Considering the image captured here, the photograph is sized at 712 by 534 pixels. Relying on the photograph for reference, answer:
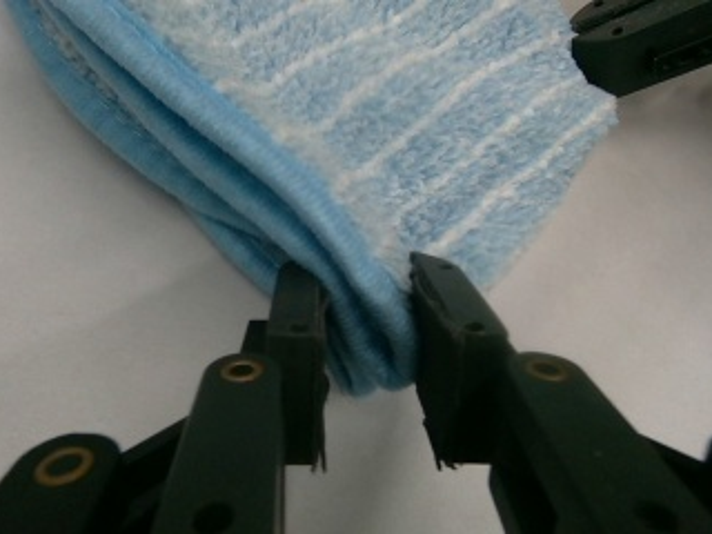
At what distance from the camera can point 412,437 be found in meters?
0.109

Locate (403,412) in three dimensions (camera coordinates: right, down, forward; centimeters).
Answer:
(1.0, 3.3, 11.0)

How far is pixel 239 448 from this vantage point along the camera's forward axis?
5.2cm

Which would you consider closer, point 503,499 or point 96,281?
point 503,499

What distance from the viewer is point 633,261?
0.495 feet

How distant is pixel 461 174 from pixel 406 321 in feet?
0.154

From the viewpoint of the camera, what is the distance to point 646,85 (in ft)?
0.514

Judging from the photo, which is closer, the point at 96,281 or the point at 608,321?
the point at 96,281

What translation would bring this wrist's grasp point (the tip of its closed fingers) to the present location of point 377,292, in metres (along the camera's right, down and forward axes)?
(0.003, -0.002, -0.030)

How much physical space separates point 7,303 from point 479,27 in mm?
138

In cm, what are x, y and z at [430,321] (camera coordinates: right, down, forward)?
(1.2, 0.9, 7.9)

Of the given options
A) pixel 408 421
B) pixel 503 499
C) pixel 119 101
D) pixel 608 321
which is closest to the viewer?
pixel 503 499

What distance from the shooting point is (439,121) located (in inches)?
4.71

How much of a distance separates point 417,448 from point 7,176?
0.356 feet

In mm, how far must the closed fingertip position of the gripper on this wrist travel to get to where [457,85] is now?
60

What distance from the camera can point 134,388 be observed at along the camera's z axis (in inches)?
3.66

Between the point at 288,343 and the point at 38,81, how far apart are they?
0.096m

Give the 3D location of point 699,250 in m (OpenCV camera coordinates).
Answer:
(0.109, -0.005, 0.162)

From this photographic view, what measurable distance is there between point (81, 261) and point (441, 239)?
7.8 centimetres

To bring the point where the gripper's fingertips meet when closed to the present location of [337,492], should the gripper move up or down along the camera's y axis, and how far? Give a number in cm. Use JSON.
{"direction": "down", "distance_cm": 4.0}

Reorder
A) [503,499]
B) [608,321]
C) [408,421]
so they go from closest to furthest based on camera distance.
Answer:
[503,499] → [408,421] → [608,321]

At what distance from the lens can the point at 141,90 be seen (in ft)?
0.273

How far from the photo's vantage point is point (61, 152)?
0.105 meters

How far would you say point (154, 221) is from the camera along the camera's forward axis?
0.107 meters

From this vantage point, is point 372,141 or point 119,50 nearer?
point 119,50

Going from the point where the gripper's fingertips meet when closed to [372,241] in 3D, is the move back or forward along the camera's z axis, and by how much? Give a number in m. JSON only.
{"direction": "back", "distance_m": 0.021}
